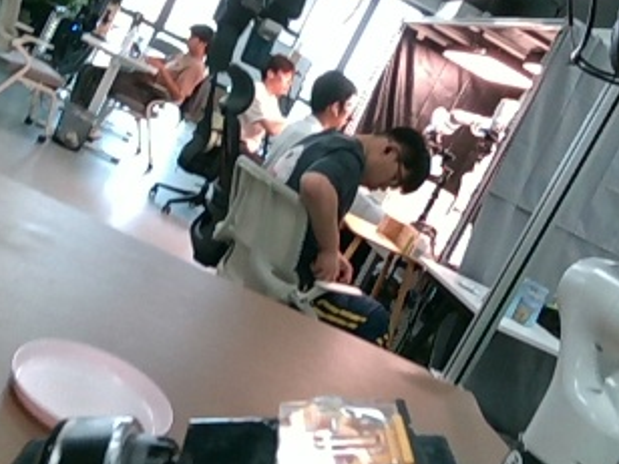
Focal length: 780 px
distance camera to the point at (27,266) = 1112 millimeters
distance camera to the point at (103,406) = 847 millimeters
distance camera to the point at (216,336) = 1234 millimeters
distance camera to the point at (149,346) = 1063 millimeters
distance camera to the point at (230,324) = 1318 millimeters
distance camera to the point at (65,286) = 1110 millimeters
